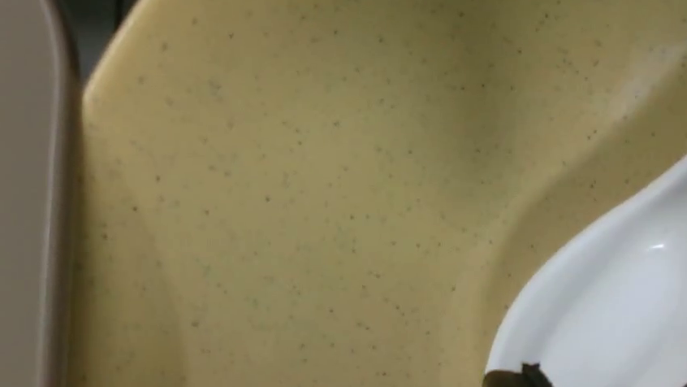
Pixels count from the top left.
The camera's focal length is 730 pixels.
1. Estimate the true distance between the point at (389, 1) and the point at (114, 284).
Looks like 75 mm.
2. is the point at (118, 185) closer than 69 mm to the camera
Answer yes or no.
no
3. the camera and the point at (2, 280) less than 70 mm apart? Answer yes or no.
no
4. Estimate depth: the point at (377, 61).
I'd estimate 151 mm.
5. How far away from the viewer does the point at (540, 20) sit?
It's about 154 mm away.
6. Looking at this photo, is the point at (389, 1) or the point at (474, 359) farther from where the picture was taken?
It's the point at (474, 359).
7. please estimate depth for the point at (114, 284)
It's about 135 mm away.
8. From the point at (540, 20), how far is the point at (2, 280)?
~113 mm
